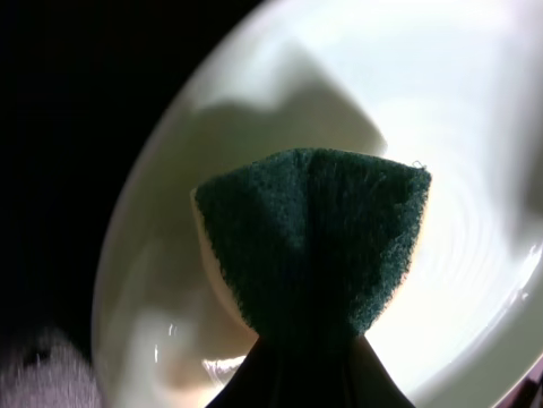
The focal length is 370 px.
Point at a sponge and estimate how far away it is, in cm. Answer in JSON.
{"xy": [310, 215], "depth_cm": 7.7}
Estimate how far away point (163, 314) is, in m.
0.095
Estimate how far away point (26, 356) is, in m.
0.080
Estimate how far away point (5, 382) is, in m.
0.078
